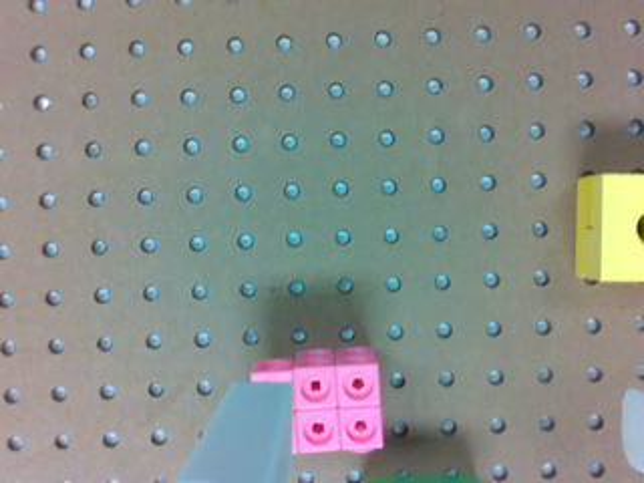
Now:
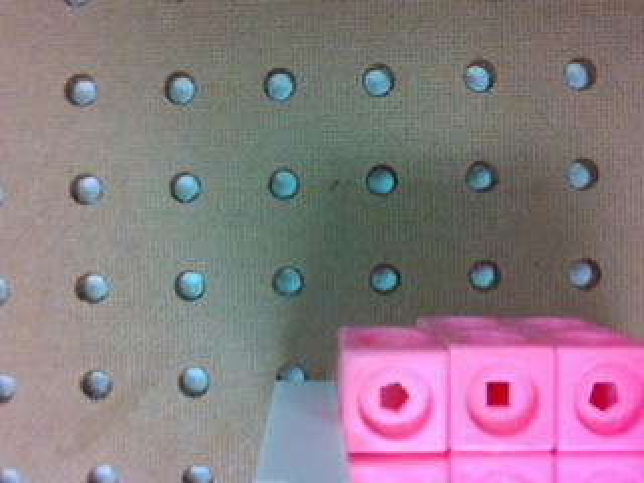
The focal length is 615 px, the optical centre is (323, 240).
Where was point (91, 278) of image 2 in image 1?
[153, 336]
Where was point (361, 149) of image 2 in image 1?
[286, 273]
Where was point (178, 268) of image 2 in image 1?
[196, 331]
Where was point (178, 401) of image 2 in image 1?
[196, 397]
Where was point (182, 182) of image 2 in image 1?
[197, 288]
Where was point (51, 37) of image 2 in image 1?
[133, 219]
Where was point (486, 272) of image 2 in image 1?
[349, 331]
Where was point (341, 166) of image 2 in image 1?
[276, 281]
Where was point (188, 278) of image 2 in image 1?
[201, 336]
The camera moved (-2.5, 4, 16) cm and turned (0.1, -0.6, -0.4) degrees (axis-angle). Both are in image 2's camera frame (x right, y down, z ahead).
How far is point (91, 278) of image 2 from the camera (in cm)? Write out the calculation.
Same point in image 1: (153, 336)
Lens distortion: small
With the camera's turn undone = (153, 336) rotated by (-0.1, 0.6, 0.4) degrees = (159, 336)
Shift in x = 159 - 91 = 68 px
Pixels from centre = 159 - 323 = -164 px
Depth = (focal length * move right - pixels from centre * move ahead) / shift = (615 * (-2.5) - (-164) * 16) / 68 = (-1537.5 - (-2624)) / 68 = 1086.5 / 68 = 16.0 cm
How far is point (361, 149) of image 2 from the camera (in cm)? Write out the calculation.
Same point in image 1: (286, 273)
Lens distortion: small
With the camera's turn undone = (286, 273) rotated by (-0.1, 0.6, 0.4) degrees = (292, 274)
Shift in y = 274 - 149 = 125 px
Pixels from centre = 274 - 240 = 34 px
Depth = (focal length * move down - pixels from centre * move ahead) / shift = (615 * 4 - 34 * 16) / 125 = (2460 - 544) / 125 = 1916 / 125 = 15.3 cm
